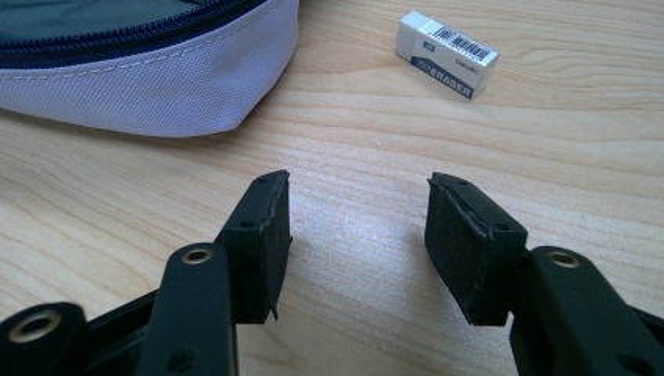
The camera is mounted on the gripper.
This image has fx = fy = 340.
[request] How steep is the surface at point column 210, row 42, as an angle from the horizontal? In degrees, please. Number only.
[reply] 73
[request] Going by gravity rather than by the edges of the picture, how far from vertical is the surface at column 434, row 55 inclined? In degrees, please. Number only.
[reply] 1
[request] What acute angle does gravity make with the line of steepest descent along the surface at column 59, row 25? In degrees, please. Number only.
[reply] 87
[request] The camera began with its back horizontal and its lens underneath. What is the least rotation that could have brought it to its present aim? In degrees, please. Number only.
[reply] 30
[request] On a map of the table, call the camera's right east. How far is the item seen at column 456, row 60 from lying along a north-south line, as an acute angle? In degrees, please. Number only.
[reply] 42
